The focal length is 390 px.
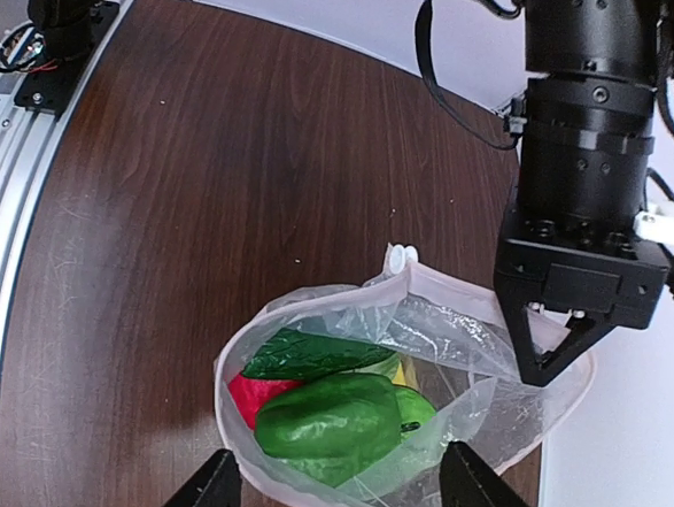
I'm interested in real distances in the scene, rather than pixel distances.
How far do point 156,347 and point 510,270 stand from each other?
0.32m

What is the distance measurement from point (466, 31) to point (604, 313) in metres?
0.61

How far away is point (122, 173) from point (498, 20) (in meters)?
0.61

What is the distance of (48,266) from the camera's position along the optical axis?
302 mm

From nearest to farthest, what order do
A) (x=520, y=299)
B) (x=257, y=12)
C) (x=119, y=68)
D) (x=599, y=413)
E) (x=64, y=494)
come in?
(x=520, y=299), (x=64, y=494), (x=119, y=68), (x=599, y=413), (x=257, y=12)

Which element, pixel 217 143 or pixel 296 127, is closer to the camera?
pixel 217 143

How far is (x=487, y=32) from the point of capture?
56.4cm

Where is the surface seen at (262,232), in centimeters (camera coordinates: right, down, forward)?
(-7.9, -2.2, 41.0)

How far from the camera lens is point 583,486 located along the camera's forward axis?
436 mm

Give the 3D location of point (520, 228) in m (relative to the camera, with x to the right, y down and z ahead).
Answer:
(0.069, -0.010, 0.136)

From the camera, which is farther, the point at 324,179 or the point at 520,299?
the point at 324,179

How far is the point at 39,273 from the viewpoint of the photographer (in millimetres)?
297

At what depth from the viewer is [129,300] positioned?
33.1cm

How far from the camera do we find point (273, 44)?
499 mm

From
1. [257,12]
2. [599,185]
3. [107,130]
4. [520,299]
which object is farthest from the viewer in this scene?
[257,12]

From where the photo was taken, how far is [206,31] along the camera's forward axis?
0.46 m

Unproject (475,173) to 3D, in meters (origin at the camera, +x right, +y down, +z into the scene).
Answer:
(0.225, -0.130, 0.595)

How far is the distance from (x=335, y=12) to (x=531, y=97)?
534 millimetres

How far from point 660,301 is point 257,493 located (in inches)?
21.98

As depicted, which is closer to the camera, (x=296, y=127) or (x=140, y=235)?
(x=140, y=235)

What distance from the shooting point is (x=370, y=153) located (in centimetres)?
50.9

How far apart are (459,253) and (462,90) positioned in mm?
373

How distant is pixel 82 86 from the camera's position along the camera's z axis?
1.187ft
